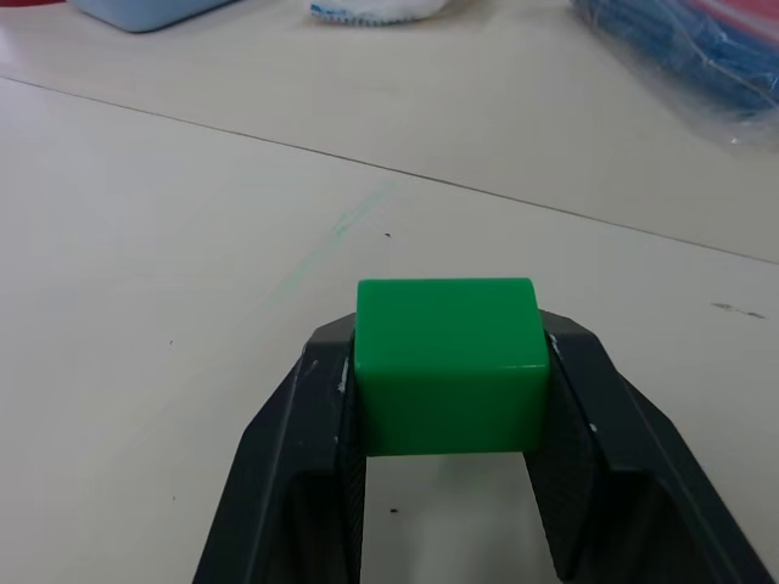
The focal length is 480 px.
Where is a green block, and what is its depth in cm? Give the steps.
Location: (453, 358)
Endpoints: (354, 367), (548, 365)
Size in the image = sqrt((548 - 354)**2 + (367 - 365)**2) = 194 px
Real size ~ 2.8 cm
Depth = focal length * real size / size in the image = 480 * 2.8 / 194 = 6.9 cm
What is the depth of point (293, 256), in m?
0.154
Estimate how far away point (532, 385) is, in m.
0.070
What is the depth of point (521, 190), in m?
0.167
